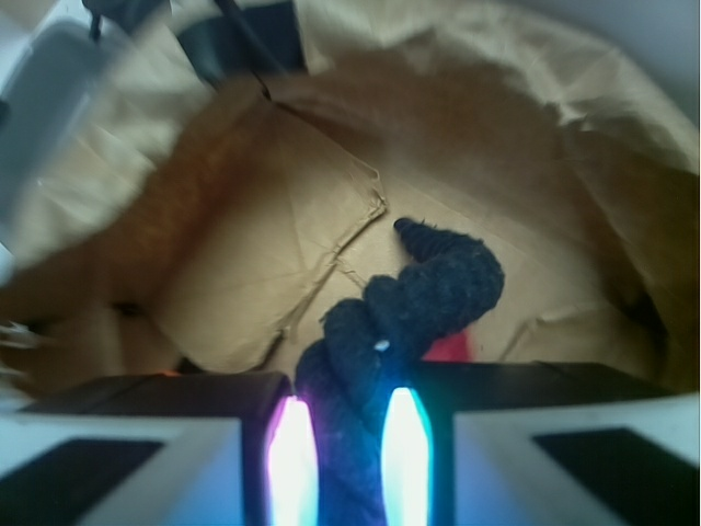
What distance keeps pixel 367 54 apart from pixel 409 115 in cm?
8.1

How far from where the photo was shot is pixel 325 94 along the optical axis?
198 millimetres

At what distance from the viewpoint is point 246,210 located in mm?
213

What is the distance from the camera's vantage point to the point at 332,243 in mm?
203

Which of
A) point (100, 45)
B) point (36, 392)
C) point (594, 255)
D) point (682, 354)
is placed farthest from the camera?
point (100, 45)

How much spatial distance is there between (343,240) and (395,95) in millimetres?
79

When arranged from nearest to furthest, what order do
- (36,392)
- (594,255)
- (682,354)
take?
(36,392), (682,354), (594,255)

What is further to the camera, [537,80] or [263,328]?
[263,328]

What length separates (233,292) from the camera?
21.0 cm

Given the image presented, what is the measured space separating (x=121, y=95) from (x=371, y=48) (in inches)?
3.16

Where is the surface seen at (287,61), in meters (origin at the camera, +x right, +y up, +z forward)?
(-0.015, 0.066, 0.112)

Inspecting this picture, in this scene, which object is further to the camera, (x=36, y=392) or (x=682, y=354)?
(x=682, y=354)

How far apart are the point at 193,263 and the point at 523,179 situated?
0.190m

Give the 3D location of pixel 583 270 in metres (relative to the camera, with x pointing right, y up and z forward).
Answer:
(0.131, -0.001, 0.183)

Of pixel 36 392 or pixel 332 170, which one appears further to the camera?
pixel 332 170

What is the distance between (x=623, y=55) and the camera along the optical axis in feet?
0.335

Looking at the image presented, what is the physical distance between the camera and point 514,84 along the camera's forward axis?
4.53 inches

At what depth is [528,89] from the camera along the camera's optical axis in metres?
0.113

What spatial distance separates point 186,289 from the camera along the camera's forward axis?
0.214m

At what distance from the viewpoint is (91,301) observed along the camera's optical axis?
14.3 centimetres

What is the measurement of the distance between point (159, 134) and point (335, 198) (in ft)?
0.345

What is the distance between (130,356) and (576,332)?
234 millimetres

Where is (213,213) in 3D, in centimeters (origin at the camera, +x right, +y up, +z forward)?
(-7.2, 3.3, 21.7)
